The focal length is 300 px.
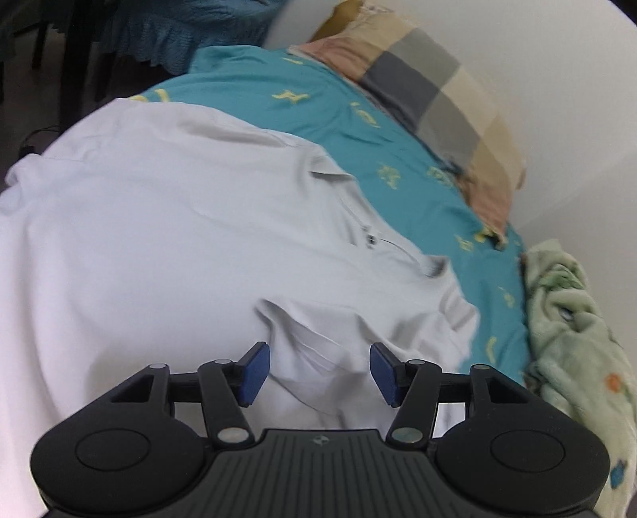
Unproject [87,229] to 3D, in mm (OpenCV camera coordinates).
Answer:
(-149, -30, 145)

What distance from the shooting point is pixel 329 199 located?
0.293 meters

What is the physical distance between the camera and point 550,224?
1004mm

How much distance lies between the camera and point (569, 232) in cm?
89.6

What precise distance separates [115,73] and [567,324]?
5.058 feet

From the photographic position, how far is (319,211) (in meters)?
0.276

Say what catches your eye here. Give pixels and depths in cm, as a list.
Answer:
- pale grey cotton shirt (167, 247): 17.1 cm
- checked pillow (434, 92): 61.5 cm

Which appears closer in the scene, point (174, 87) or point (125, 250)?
point (125, 250)

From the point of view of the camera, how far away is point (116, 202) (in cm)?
16.6

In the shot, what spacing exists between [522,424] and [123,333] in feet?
0.578

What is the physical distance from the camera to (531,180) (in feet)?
2.940

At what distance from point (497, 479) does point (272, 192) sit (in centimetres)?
25.0

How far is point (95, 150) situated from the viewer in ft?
0.577

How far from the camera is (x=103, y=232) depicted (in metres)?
0.151

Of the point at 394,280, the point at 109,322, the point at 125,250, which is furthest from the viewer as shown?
the point at 394,280

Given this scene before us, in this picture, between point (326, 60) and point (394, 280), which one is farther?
point (326, 60)

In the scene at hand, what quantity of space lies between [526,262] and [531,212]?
0.441m

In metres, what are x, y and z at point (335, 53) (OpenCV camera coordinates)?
(0.032, -0.524, 0.556)
